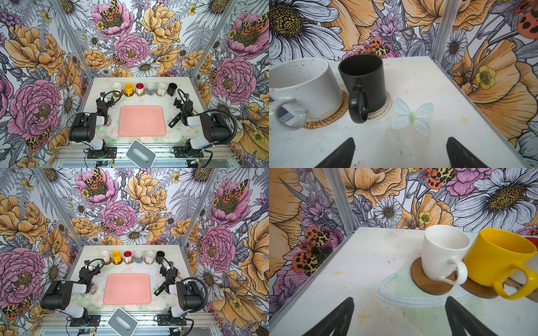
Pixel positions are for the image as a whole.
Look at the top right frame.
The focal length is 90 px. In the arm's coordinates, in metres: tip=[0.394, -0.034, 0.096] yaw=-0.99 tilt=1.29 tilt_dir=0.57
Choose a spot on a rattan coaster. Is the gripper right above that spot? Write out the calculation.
Rattan coaster: at (326, 120)
Going straight down, the gripper lands at: (398, 165)
Offset right in the picture ≈ -0.153 m
Offset up in the picture ≈ 0.072 m
Picture right, in the arm's axes = (cos(yaw), sin(yaw)) = (cos(-0.99), sin(-0.99)) = (0.549, -0.836)
Picture up, in the arm's axes = (-sin(yaw), cos(yaw)) = (0.836, 0.549)
Move = offset right × picture right + offset up × picture up = -0.153 × (0.549, -0.836) + 0.072 × (0.836, 0.549) = (-0.024, 0.167) m
Goal = tip + move = (0.394, -0.034) + (-0.024, 0.167) = (0.370, 0.133) m
Length of the move = √((-0.024)² + 0.167²) = 0.169 m
Lined up (within 0.02 m)? 0.169 ≥ 0.02, so no
